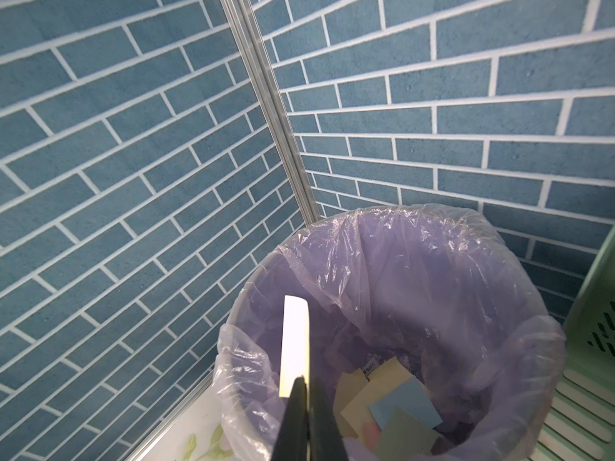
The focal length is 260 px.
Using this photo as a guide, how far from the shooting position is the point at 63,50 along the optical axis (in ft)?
1.050

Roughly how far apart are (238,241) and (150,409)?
36.0cm

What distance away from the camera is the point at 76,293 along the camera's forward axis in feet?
1.256

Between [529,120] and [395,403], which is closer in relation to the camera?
[529,120]

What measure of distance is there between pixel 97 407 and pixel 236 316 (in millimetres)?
420

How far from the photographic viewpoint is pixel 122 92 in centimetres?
36.9

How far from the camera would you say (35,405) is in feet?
1.242

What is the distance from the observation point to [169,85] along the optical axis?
408 mm

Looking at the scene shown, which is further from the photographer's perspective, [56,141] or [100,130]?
[100,130]

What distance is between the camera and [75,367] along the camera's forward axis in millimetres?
403

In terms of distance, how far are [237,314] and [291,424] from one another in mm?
193

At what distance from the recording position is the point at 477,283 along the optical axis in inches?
9.20

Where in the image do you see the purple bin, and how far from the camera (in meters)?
[447,279], 0.279 meters

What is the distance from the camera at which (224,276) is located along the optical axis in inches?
22.07

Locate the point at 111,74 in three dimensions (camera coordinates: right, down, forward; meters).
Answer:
(-0.275, -0.204, 0.356)

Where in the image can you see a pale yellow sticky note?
(293,342)

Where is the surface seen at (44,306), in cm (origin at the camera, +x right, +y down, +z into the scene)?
(-38.4, 10.4, 36.1)

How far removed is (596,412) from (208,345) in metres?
0.629

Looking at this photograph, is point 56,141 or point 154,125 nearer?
point 56,141
